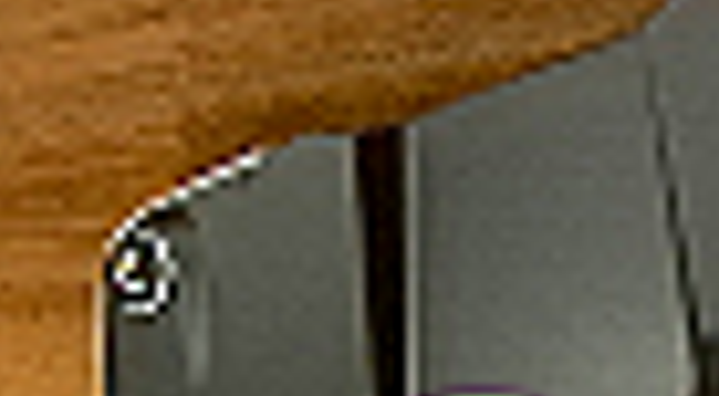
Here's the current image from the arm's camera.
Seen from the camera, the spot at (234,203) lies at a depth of 65 cm.
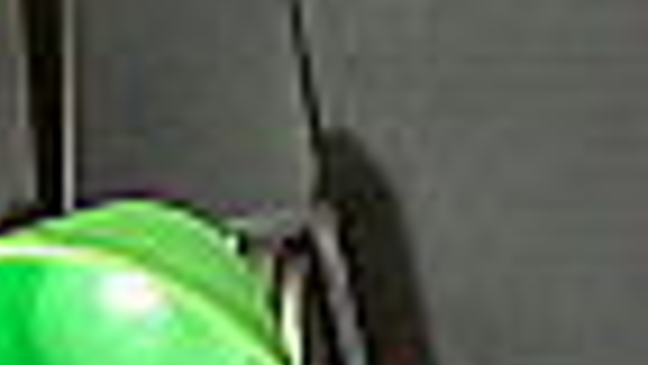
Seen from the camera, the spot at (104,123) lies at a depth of 54 cm.
